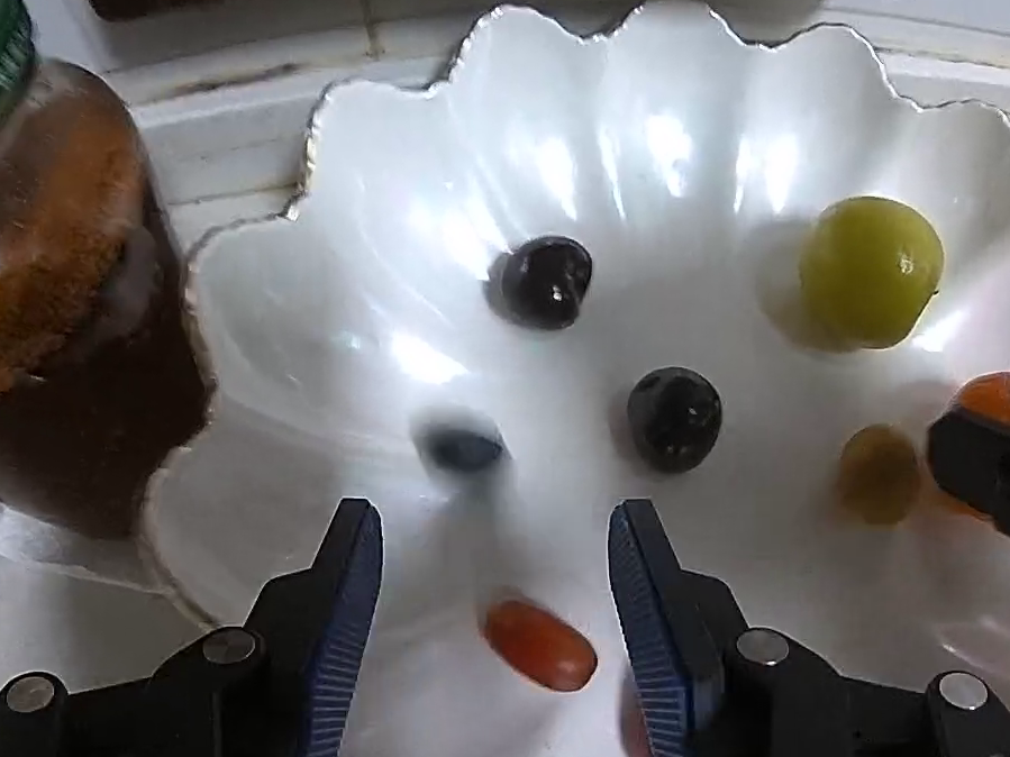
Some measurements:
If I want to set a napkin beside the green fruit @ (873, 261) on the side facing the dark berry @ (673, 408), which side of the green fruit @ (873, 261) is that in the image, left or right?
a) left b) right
a)
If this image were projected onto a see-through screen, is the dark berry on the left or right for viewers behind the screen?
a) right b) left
b)
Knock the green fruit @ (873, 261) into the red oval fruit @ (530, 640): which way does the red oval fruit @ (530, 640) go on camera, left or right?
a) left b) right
a)
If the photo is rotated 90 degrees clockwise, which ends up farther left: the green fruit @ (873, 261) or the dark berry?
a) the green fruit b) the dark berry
b)
